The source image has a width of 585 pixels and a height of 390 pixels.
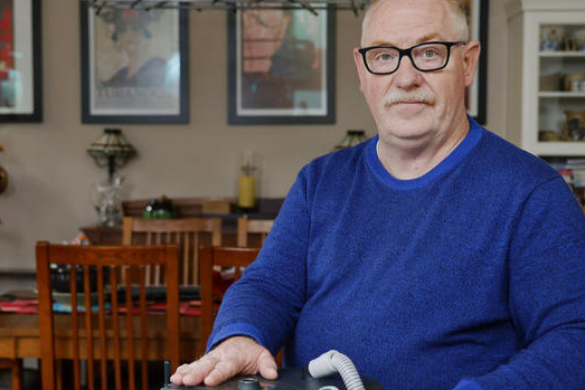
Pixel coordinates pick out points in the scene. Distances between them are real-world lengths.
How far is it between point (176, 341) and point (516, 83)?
2.51m

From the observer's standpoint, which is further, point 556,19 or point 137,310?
point 556,19

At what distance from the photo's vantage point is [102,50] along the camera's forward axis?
433cm

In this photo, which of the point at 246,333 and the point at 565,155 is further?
the point at 565,155

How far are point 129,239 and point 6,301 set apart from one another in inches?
22.7

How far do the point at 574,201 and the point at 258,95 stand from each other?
329 centimetres

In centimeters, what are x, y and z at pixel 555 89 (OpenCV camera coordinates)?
(130, -52, 394)

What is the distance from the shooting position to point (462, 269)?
1.17m

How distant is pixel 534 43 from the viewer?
386cm

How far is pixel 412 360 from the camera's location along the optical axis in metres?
1.17

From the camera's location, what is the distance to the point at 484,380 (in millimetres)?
1031

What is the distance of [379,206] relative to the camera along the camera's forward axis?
1.28 metres

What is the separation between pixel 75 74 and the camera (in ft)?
14.3

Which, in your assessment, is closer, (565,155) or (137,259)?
(137,259)

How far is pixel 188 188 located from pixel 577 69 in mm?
2115

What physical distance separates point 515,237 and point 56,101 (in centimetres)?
364

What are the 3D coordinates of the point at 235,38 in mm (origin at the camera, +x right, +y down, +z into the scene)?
(-308, -847, 4336)

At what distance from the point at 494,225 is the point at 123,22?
351 centimetres

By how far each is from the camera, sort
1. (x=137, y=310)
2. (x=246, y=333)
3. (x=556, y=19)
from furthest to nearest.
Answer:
(x=556, y=19) → (x=137, y=310) → (x=246, y=333)

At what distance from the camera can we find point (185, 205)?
14.0 feet

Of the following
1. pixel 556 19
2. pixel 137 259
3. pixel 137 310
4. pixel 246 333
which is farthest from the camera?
pixel 556 19

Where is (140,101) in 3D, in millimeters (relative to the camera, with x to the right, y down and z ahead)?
(-826, -510, 4348)

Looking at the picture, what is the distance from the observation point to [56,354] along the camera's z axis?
7.67 ft
